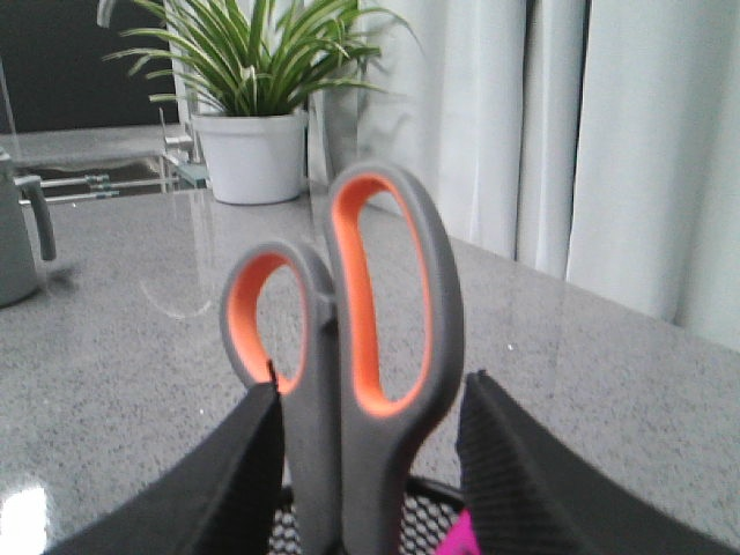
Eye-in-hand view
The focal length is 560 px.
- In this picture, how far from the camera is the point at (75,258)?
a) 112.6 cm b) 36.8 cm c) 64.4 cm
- c
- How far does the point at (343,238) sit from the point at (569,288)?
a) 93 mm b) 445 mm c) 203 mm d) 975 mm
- b
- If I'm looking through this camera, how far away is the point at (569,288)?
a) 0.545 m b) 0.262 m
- a
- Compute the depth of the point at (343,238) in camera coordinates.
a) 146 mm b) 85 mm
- a
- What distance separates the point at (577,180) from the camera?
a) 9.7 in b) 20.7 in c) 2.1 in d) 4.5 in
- b
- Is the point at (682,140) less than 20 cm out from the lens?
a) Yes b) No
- b
